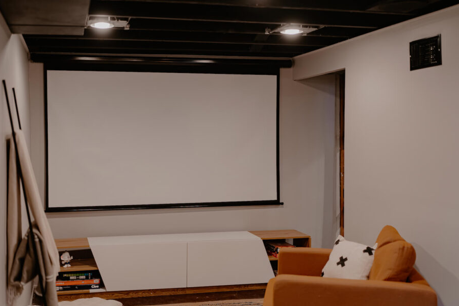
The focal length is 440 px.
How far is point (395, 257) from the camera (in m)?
2.69
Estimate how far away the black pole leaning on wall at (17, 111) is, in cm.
277.0
